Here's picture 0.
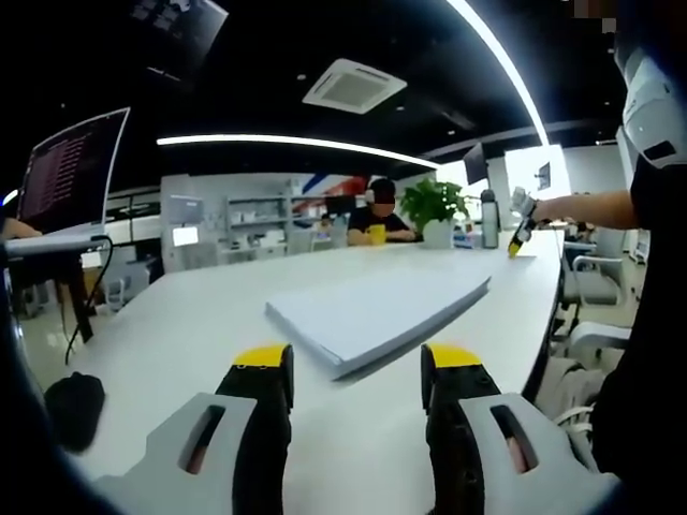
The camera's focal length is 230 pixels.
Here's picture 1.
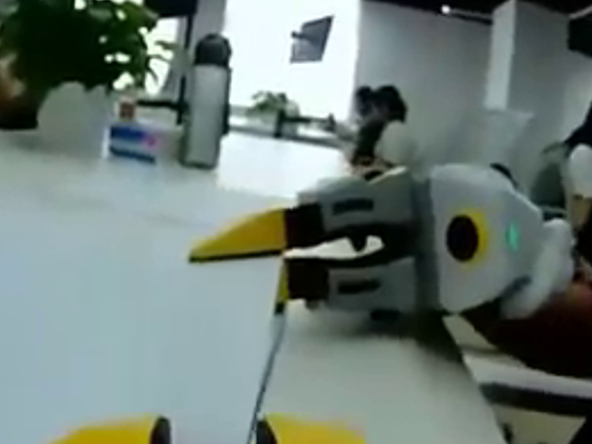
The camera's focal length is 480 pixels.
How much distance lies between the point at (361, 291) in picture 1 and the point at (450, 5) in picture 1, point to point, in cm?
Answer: 600.3
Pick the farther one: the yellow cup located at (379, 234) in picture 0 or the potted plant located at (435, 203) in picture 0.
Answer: yellow cup
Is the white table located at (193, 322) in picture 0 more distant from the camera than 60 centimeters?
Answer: No
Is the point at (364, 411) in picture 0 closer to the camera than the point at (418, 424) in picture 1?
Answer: Yes
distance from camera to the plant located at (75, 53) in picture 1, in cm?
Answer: 72.1
